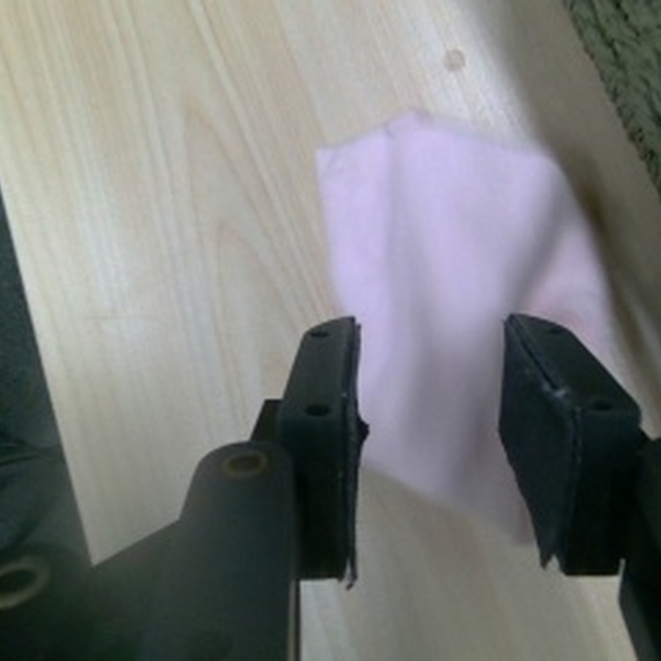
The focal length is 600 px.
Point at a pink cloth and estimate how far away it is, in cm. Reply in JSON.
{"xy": [458, 232], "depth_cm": 16.3}
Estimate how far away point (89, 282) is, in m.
0.187
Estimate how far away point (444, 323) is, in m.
0.161
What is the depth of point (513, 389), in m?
0.104
